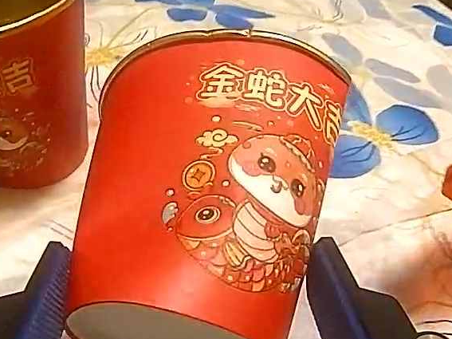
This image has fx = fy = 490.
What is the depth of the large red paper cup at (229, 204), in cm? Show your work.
True size ≈ 5.8 cm
Edges: (87, 175), (316, 223)
Size in the image = √((316 - 87)² + (223 - 175)²) = 234 px
Depth = focal length · true size / size in the image = 490 · 5.8 / 234 = 12.1 cm
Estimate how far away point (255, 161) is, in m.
0.110
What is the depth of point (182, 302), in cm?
9.0
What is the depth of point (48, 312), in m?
0.094
